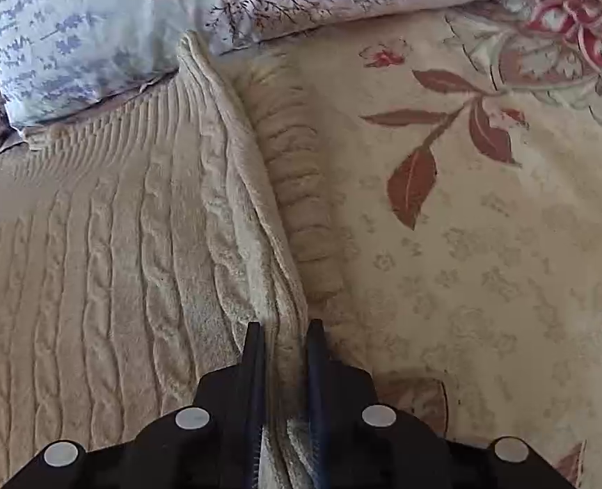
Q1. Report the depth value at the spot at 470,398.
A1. 4.6 inches

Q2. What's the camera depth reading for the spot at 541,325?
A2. 4.7 inches

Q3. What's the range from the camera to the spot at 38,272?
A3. 6.3 inches

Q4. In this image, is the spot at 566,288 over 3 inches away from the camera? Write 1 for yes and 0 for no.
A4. 1

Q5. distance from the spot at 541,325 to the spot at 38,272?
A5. 7.6 inches

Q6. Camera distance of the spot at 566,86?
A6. 6.4 inches

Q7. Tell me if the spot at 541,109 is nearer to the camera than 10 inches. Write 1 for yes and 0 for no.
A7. 1

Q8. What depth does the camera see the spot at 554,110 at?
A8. 6.2 inches

